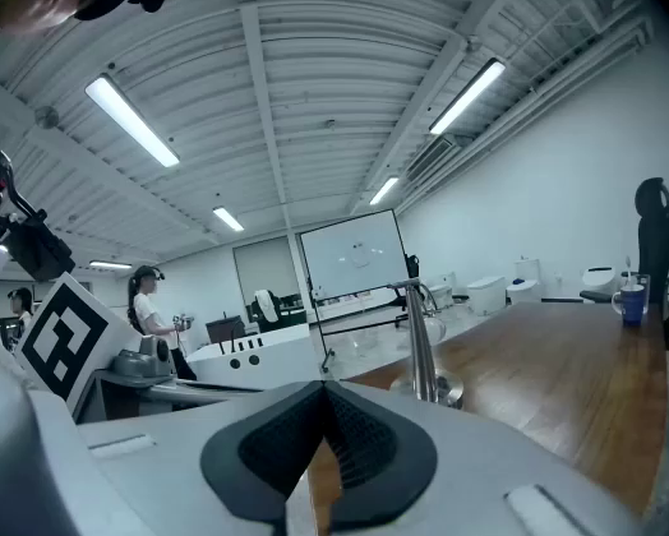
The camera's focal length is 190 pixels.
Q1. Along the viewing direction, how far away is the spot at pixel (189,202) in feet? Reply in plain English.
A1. Depth: 8.3 feet.

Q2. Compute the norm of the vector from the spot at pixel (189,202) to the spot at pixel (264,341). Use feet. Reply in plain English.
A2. It's about 8.3 feet.

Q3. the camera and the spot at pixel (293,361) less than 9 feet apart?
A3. Yes

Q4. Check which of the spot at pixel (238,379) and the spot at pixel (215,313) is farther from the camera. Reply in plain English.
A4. I'd go with the spot at pixel (215,313).

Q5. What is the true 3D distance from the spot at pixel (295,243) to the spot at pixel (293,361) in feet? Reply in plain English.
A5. Roughly 9.8 feet in a straight line.

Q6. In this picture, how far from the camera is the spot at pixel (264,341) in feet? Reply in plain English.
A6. 5.6 feet.

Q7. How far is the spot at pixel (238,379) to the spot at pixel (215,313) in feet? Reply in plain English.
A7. Somewhere around 9.4 feet.

